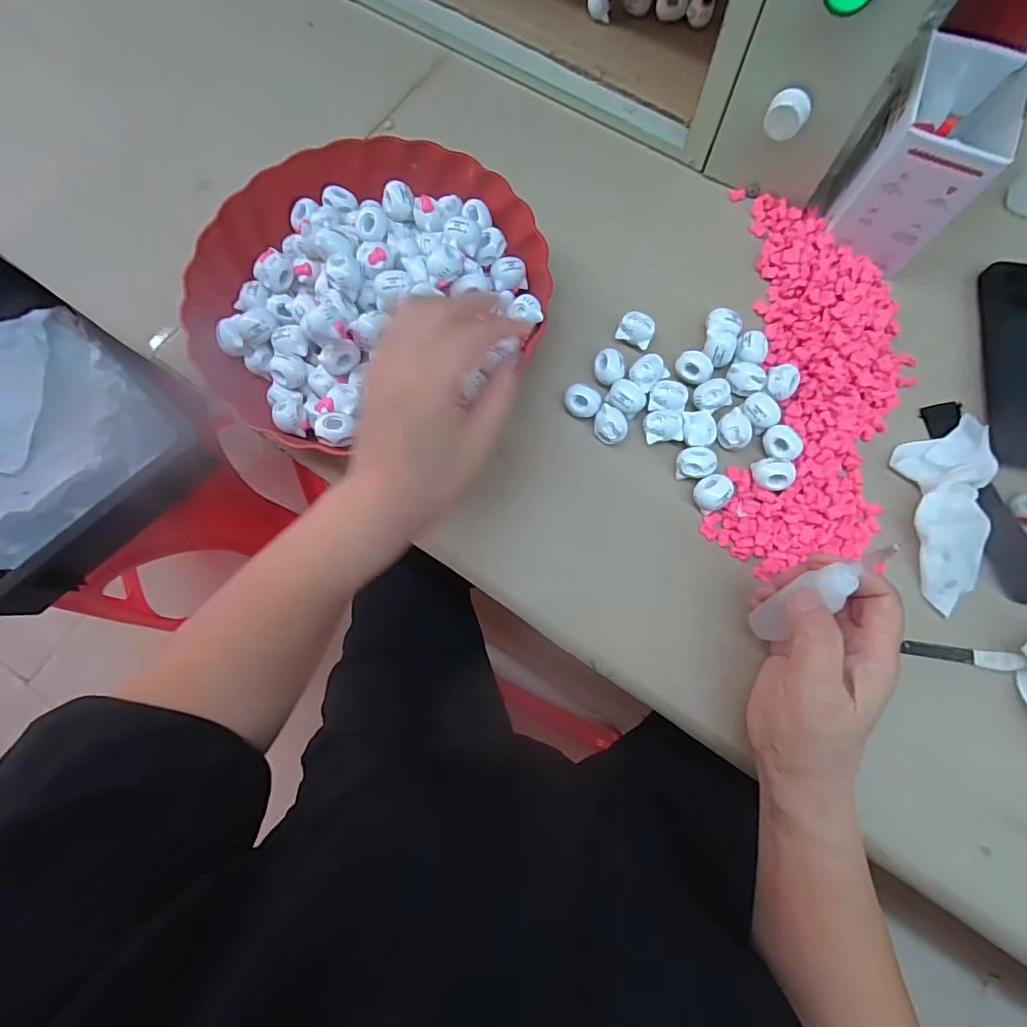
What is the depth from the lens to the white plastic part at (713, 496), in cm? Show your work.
Edge pixels: (695, 505), (730, 480)
Real size across the line of sight ≈ 2.9 cm
Size in the image = √((730 − 695)² + (505 − 480)²) = 43 px
Focal length ≈ 500 px
Depth = focal length × real size / size in the image = 500 × 2.9 / 43 = 33.7 cm
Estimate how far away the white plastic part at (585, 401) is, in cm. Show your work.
Edge pixels: (563, 400), (602, 400)
Real size across the line of sight ≈ 2.8 cm
Size in the image = 602 − 563 = 39 px
Depth = focal length × real size / size in the image = 500 × 2.8 / 39 = 35.9 cm
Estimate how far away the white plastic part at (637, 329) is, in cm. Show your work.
Edge pixels: (619, 321), (653, 337)
Real size across the line of sight ≈ 2.7 cm
Size in the image = √((653 − 619)² + (337 − 321)²) = 38 px
Depth = focal length × real size / size in the image = 500 × 2.7 / 38 = 35.5 cm
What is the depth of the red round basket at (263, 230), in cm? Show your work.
Edge pixels: (208, 393), (504, 177)
Real size across the line of sight ≈ 24.9 cm
Size in the image = √((504 − 208)² + (393 − 177)²) = 366 px
Depth = focal length × real size / size in the image = 500 × 24.9 / 366 = 34.0 cm
